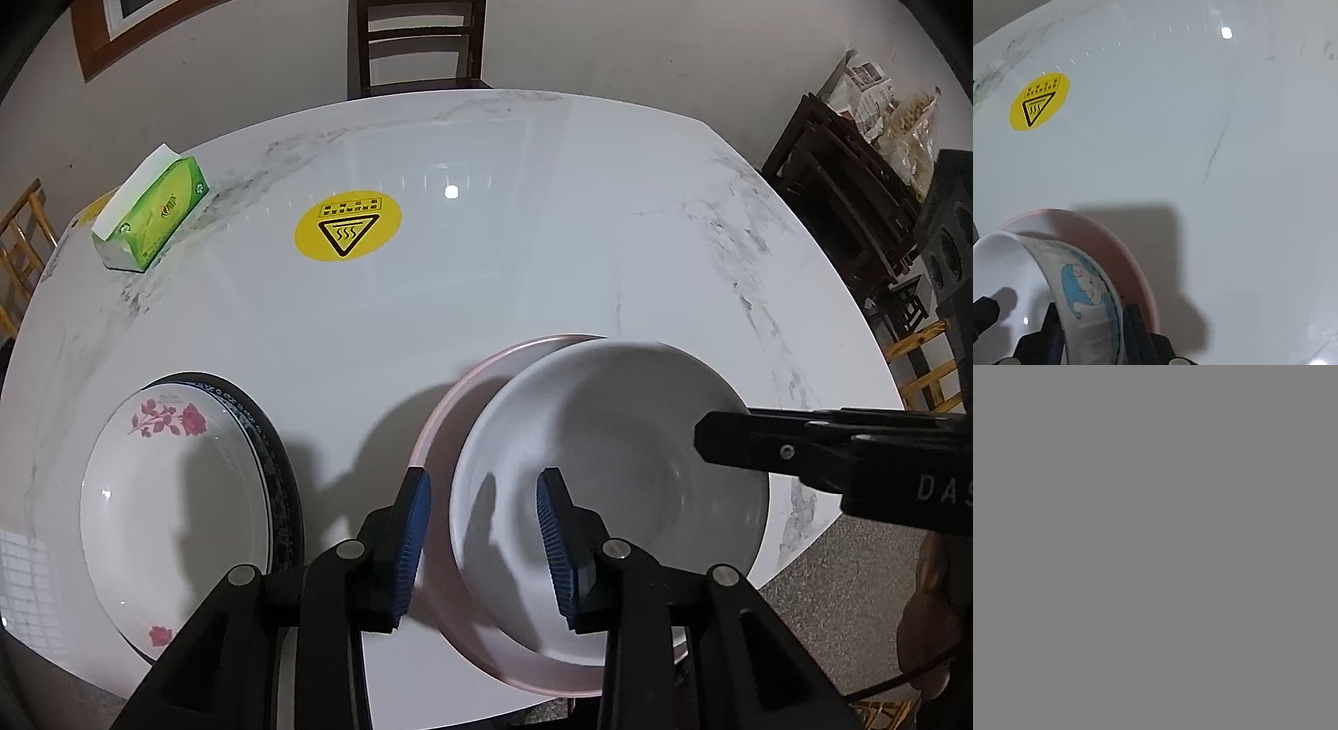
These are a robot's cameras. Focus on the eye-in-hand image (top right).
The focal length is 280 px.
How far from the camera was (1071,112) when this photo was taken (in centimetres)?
31.4

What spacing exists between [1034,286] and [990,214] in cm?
18.7

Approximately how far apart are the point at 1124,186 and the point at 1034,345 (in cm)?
18.5

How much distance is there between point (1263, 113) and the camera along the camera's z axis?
0.809 ft

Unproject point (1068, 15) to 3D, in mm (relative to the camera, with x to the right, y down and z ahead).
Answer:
(-134, -311, 432)

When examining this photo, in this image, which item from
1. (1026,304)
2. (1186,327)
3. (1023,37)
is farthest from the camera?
(1023,37)

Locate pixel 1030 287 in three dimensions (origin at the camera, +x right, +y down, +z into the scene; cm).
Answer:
(-7.4, 6.2, 14.8)

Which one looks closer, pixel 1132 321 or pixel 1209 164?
pixel 1132 321

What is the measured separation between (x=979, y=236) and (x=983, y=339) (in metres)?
0.184

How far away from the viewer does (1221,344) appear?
17.8 centimetres

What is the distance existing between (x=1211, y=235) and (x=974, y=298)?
0.175 meters

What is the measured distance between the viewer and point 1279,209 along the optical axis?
0.684 ft

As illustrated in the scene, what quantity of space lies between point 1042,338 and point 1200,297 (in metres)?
0.143

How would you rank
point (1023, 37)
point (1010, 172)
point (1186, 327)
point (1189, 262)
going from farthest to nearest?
1. point (1023, 37)
2. point (1010, 172)
3. point (1189, 262)
4. point (1186, 327)

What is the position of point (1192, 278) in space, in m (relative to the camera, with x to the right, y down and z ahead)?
(0.030, 0.070, 0.205)

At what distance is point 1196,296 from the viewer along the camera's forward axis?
0.649 feet

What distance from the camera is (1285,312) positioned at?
6.92 inches

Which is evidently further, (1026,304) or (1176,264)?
(1176,264)

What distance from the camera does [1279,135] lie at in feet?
0.768

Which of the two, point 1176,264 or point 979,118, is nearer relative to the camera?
point 1176,264

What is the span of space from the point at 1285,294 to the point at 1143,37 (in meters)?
0.324

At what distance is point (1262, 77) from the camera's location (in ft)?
0.864

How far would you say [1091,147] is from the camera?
0.929 feet
